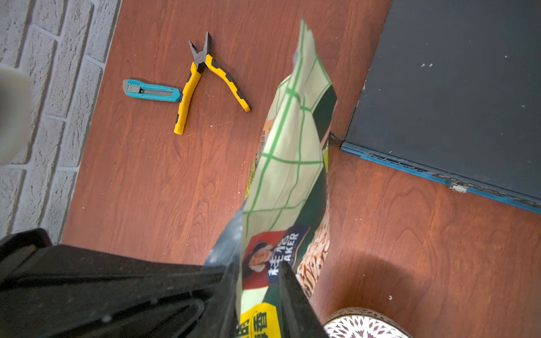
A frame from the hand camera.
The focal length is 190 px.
What's the z-distance of the point at <224, 223> from the camera?
Roughly 312 mm

What's the z-distance of the point at <473, 148> from the camera?
Roughly 180 mm

In terms of distance to the camera, which is greater: the point at <152, 56> or the point at <219, 122>?
The point at <152, 56>

Quick one: depth of the point at <170, 84>?
Roughly 384 mm

I'm trying to figure out how much farther back the point at <258, 12> is than the point at <460, 129>. Any idea?
Roughly 146 mm

Find the distance between the point at <152, 56> and the point at <219, 122>.
Roughly 232 mm

What is the distance between the point at <473, 148> and the point at <224, 223>, measured point to point?
Roughly 311 mm

